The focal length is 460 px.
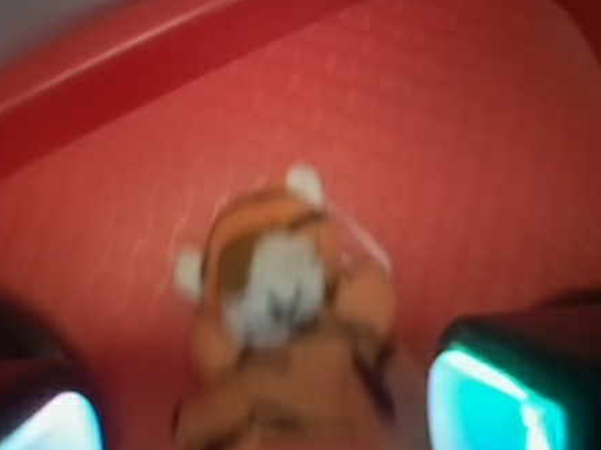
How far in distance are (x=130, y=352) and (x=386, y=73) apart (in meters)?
0.096

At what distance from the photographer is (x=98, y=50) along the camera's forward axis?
3.85 inches

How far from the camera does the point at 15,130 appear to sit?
0.097 metres

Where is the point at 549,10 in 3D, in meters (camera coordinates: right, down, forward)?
(0.074, -0.064, 0.133)

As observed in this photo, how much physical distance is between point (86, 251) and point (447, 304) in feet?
0.295

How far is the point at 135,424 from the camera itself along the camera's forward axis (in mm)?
99

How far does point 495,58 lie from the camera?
128 mm

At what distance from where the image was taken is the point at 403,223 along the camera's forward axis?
0.118 meters

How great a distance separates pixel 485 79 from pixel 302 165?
58 mm

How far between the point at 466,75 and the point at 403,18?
0.077 feet

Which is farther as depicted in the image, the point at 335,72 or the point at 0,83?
the point at 335,72

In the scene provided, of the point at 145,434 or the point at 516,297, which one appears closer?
the point at 145,434

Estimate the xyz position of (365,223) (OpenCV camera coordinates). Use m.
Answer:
(0.016, 0.000, 0.116)

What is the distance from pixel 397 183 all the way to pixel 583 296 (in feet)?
0.193

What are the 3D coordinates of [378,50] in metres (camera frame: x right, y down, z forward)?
(0.021, -0.047, 0.123)

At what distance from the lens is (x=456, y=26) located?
0.127m

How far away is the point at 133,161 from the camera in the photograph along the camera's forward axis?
0.109 m

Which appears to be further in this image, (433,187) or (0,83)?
(433,187)

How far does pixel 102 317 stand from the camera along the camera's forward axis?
10.2 centimetres

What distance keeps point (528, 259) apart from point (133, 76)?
0.111 metres

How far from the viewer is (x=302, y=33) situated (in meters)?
0.120
